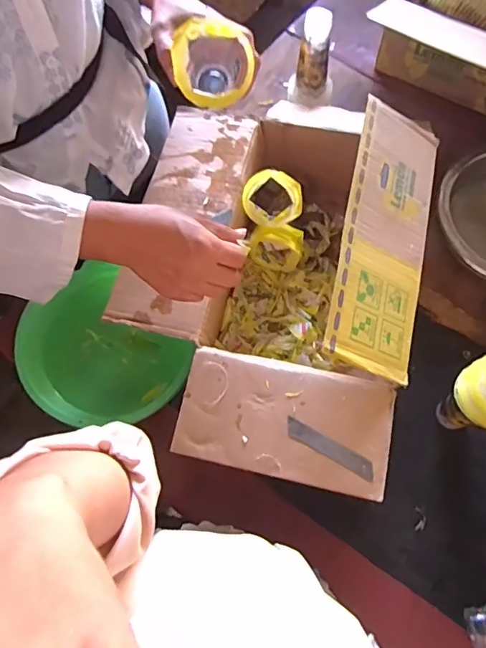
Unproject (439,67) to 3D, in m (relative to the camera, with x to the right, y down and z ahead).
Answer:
(0.328, -0.427, 0.781)

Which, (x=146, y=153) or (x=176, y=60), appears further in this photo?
(x=146, y=153)

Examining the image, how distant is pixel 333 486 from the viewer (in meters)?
0.492

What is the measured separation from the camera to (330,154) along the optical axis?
26.92 inches

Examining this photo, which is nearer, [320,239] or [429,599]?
[429,599]

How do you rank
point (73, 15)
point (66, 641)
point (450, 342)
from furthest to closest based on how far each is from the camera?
point (450, 342)
point (73, 15)
point (66, 641)

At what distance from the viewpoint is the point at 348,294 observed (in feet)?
1.631

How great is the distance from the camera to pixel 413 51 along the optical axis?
77.8 centimetres

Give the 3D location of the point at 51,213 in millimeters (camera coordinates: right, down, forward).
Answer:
(-167, -96, 408)

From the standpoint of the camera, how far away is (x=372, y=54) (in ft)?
2.777

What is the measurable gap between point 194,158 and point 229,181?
62 millimetres

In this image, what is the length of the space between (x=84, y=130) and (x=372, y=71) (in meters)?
0.577

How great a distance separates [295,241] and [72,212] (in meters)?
0.314

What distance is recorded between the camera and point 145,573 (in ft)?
1.034

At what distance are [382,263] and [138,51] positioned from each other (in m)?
0.415

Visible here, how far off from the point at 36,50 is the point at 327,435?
465mm

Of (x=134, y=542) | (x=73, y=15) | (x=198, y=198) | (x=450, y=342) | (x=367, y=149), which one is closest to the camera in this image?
(x=134, y=542)

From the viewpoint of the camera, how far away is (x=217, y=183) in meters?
0.612

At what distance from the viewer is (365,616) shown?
0.555m

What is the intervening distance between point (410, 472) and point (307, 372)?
0.216m

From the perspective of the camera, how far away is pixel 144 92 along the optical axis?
61.1 centimetres

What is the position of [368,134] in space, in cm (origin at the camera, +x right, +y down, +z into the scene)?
(14.9, -22.5, 55.6)

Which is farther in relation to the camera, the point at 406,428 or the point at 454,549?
the point at 406,428
